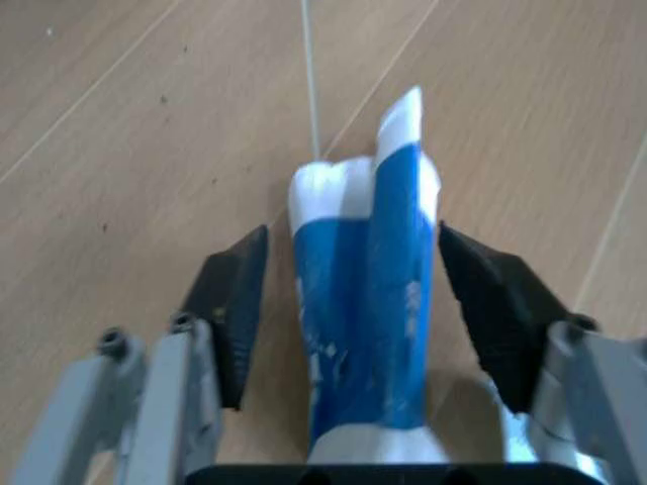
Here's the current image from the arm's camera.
1. The surface at (153, 280) is how far from the camera? Measure in mm. Roughly is fine.
175
2. What's the additional depth of the crushed blue-white package at (365, 322) compared with the surface at (71, 389)? Measure in mm. Roughly is fine.
61
3. Verify: the surface at (598, 365) has smaller depth from the camera than the surface at (269, 354).
Yes
4. Is the surface at (140, 279) nearer the camera than the surface at (193, 424), or is it the reverse?
surface at (193, 424)
5. Less than 81 mm from the camera: is that where the surface at (333, 324) is?
No
